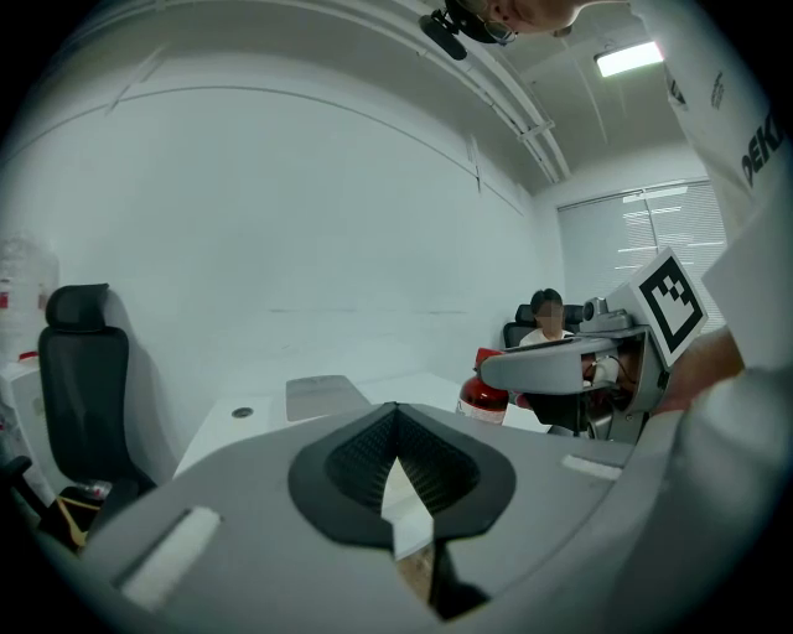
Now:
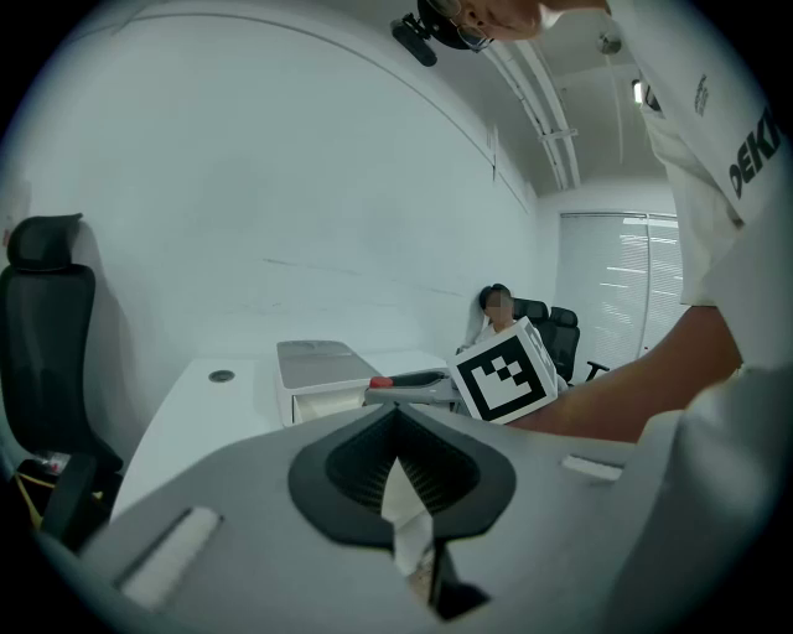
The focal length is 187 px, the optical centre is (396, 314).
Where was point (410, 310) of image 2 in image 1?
[410, 335]
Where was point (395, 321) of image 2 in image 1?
[397, 348]
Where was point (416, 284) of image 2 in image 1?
[413, 310]
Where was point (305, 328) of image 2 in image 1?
[312, 365]
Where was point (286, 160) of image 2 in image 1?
[275, 220]
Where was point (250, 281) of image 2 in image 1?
[260, 330]
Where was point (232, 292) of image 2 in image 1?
[245, 341]
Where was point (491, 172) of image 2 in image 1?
[476, 185]
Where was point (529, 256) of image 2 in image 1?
[532, 258]
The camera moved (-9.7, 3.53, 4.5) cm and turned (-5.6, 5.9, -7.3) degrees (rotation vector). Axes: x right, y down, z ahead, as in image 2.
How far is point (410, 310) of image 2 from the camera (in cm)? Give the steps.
Match in image 1: (410, 335)
Lens distortion: small
Without the rotation = (410, 335) rotated by (5.6, -5.9, 7.3) degrees = (389, 317)
Shift in x = 389 − 410 = -21 px
Pixels from centre = 389 − 396 = -7 px
Depth = (focal length × move right − pixels from centre × move ahead) ÷ shift = (187 × (-9.7) − (-7) × 4.5) ÷ (-21) = (-1813.9 − (-31.5)) ÷ (-21) = -1782.4 ÷ (-21) = 84.9 cm
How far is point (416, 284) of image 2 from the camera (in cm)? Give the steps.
Match in image 1: (413, 310)
Lens distortion: small
Without the rotation = (413, 310) rotated by (5.6, -5.9, 7.3) degrees = (395, 293)
Shift in x = 395 − 416 = -21 px
Pixels from centre = 395 − 396 = -1 px
Depth = (focal length × move right − pixels from centre × move ahead) ÷ shift = (187 × (-9.7) − (-1) × 4.5) ÷ (-21) = (-1813.9 − (-4.5)) ÷ (-21) = -1809.4 ÷ (-21) = 86.2 cm
